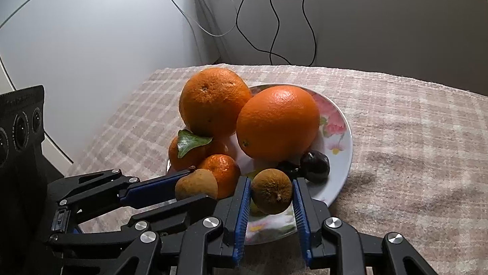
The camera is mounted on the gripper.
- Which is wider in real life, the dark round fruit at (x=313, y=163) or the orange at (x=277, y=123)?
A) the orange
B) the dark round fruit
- A
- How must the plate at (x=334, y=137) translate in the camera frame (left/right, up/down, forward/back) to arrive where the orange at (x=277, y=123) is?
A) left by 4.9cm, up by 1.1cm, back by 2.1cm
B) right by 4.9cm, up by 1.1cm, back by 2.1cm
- A
